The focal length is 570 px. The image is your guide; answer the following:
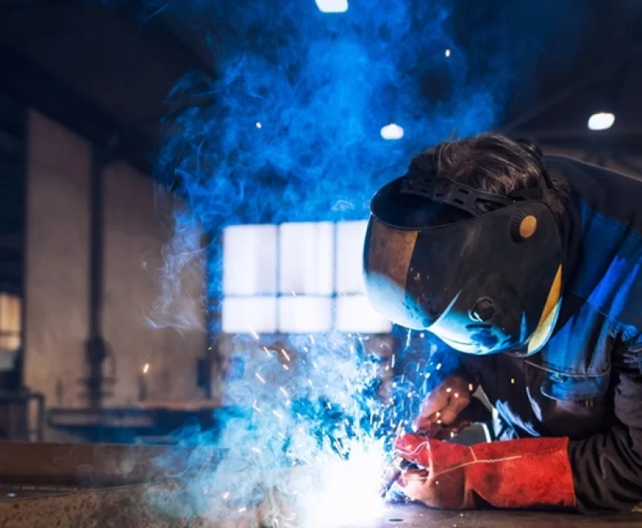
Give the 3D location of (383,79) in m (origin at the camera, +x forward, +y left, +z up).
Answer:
(4.45, -0.49, 1.45)

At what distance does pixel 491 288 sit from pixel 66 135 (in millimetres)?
6160

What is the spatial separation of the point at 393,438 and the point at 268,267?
15.1ft

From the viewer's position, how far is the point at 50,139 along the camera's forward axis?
6023 millimetres

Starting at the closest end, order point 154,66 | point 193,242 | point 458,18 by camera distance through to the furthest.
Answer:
point 458,18, point 154,66, point 193,242

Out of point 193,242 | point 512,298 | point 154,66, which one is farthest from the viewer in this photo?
point 193,242

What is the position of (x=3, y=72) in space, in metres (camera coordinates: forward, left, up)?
(5.47, 3.07, 1.85)

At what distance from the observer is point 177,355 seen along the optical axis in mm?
7301

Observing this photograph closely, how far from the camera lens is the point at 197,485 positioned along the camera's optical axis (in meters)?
1.38

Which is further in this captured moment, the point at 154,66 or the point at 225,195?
the point at 225,195

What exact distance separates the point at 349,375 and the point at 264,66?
8.64 feet

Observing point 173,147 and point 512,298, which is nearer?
point 512,298

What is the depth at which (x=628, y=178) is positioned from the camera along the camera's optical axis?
1361 millimetres

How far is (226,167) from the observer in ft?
16.5

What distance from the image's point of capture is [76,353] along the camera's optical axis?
621 centimetres

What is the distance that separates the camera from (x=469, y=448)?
4.31 feet

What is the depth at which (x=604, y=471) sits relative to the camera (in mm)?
1236

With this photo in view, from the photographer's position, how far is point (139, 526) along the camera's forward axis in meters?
1.28

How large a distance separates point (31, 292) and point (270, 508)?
5393 millimetres

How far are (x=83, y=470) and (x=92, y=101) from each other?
5.00 metres

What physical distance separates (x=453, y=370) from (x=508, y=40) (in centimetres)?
316

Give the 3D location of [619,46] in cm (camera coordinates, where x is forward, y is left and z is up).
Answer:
(440, -232, 169)

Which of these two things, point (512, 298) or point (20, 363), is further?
point (20, 363)
